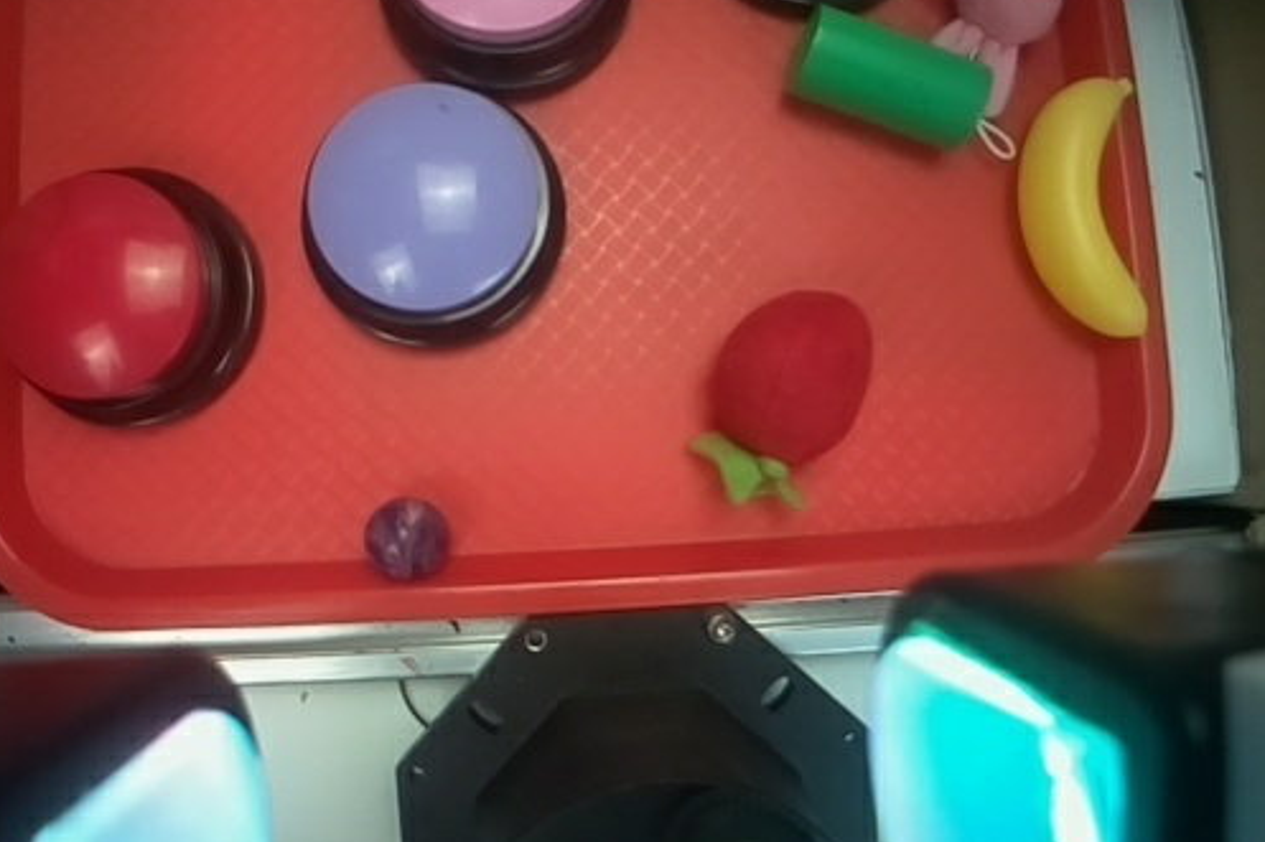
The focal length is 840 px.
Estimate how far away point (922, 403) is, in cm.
28.7
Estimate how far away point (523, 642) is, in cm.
26.5
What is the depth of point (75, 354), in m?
0.251
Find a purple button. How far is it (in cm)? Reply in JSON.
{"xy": [426, 199], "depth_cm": 24.9}
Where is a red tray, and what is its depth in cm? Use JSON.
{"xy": [645, 164], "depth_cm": 28.8}
